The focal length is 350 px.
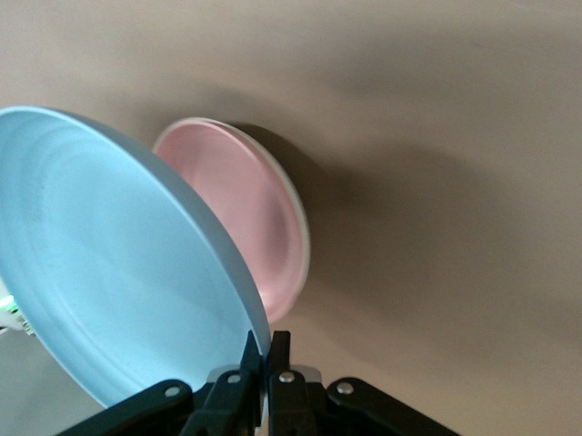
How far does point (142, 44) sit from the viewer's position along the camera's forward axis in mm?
338

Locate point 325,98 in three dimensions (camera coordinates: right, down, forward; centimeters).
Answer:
(2.3, -8.7, 25.2)

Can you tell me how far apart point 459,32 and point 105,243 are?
221mm

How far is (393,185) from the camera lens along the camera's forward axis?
0.248 metres

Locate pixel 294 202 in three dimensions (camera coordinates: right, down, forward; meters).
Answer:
(0.001, -0.013, 0.273)

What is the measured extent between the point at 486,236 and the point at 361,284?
0.107 meters

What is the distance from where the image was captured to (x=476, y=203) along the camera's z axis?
0.726 feet

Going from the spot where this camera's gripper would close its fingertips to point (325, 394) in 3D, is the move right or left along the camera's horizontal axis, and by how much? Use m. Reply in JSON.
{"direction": "right", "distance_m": 0.021}

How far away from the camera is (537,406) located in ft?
0.815

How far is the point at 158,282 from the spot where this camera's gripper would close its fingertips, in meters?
0.064

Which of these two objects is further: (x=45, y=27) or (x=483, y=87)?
(x=45, y=27)

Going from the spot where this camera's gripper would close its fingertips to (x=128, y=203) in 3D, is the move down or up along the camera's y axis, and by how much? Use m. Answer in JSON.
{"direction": "up", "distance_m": 0.067}

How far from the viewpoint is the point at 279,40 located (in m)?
0.254

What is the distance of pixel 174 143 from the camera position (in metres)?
0.320

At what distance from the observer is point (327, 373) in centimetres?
36.4

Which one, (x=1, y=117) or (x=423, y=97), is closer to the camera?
(x=1, y=117)

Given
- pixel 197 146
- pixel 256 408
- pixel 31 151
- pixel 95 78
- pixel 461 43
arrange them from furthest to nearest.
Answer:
pixel 95 78 → pixel 197 146 → pixel 461 43 → pixel 31 151 → pixel 256 408

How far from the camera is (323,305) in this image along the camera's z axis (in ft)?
1.086

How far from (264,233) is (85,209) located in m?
0.164

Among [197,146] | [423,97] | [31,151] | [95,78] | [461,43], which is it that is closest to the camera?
[31,151]

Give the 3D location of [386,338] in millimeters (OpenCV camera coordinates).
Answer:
(80, 103, 303)

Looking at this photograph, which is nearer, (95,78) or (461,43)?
(461,43)

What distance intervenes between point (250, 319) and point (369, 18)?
0.634ft

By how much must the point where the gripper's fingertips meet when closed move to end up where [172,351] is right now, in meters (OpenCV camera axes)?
(-0.055, 0.013, 0.028)

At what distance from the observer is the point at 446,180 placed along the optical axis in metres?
0.226

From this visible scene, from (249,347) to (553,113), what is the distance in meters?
0.192

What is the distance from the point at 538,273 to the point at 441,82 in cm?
13.2
